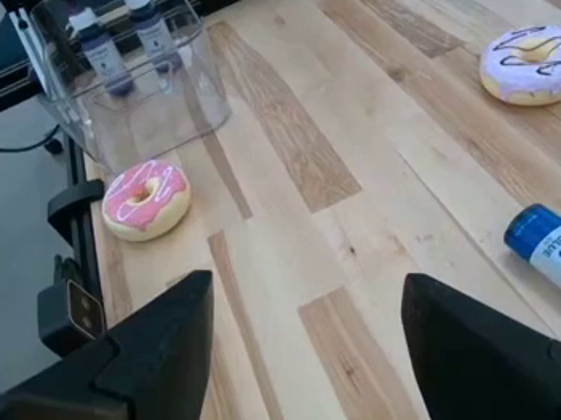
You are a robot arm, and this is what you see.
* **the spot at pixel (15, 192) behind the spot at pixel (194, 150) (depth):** 162.7 cm
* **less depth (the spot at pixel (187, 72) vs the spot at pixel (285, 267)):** the spot at pixel (285, 267)
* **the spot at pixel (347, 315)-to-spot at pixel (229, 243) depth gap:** 7.0 cm
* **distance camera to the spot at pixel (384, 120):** 47.3 cm
